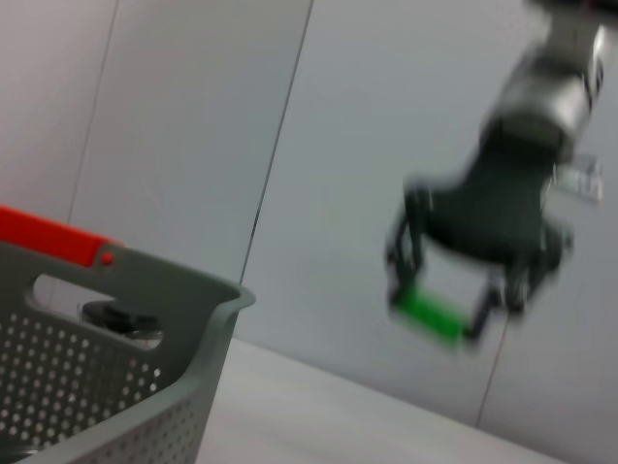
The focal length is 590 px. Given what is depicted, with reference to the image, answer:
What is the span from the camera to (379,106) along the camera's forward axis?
0.839m

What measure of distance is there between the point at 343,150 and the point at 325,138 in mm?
33

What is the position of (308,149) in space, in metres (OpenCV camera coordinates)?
(-0.001, -0.122, 0.867)

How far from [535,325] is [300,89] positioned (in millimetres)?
466

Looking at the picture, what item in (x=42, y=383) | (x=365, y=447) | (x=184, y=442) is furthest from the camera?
(x=365, y=447)

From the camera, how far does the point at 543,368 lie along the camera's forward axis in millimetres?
813

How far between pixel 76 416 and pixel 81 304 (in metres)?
0.122

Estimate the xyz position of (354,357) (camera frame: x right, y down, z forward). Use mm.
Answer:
(67, 186, 872)

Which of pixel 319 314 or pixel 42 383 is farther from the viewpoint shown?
pixel 319 314

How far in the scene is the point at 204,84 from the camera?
26.84 inches

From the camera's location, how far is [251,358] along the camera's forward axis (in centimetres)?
83.3

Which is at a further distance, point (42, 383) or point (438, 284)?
point (438, 284)

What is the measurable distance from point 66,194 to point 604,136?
648 mm

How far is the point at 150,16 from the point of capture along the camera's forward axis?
0.565 meters

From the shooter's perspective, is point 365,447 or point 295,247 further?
point 295,247

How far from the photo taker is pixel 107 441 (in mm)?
223

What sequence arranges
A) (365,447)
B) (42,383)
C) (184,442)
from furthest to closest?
(365,447) > (42,383) > (184,442)

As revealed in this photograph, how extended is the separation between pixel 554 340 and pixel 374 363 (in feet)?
0.812

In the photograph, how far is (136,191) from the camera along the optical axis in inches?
24.55

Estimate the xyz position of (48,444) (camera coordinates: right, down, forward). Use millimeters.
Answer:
(-184, 150, 419)

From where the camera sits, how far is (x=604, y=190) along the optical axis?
0.786 metres

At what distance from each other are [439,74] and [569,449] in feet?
1.767

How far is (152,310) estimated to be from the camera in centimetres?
40.0
